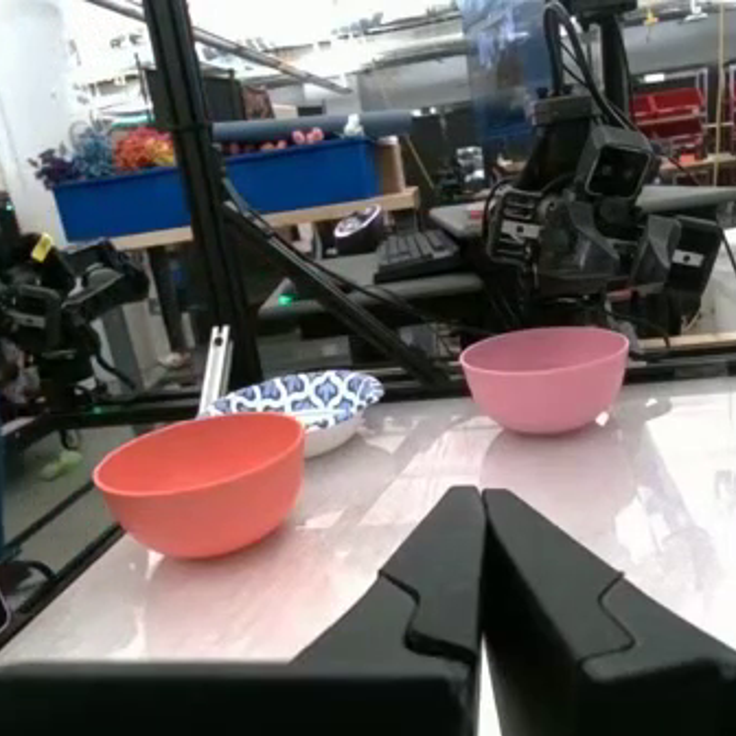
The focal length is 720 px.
For a two-finger grasp, how wide is the red bowl @ (x=193, y=518)? In inches, please. Just the number. 5.2
Now determine: the red bowl @ (x=193, y=518) or the blue-and-white patterned bowl @ (x=329, y=395), which is farther from the camera? blue-and-white patterned bowl
